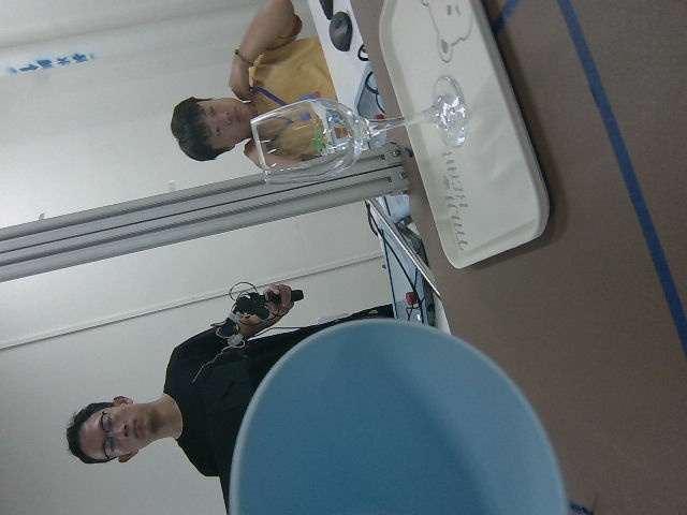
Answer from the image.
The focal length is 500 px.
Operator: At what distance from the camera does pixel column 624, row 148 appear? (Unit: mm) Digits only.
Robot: 293
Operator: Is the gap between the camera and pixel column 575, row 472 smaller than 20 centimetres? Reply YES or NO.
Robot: NO
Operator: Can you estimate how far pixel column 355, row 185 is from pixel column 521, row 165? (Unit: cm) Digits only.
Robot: 29.5
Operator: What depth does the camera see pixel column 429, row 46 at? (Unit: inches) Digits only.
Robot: 20.0
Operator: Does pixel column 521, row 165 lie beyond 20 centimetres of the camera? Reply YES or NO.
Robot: YES
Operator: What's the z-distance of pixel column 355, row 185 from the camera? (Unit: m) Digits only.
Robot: 0.666
